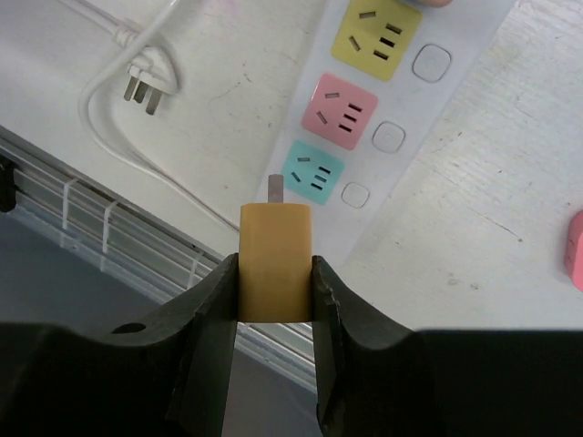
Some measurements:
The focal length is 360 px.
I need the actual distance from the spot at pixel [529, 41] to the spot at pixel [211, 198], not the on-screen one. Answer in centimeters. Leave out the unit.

23.2

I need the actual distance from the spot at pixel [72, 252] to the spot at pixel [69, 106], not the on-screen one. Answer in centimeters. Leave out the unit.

17.9

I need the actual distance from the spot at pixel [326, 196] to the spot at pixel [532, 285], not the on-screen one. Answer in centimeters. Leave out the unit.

16.2

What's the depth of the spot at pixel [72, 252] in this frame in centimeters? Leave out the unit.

39.7

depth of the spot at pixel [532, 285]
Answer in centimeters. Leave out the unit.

25.0

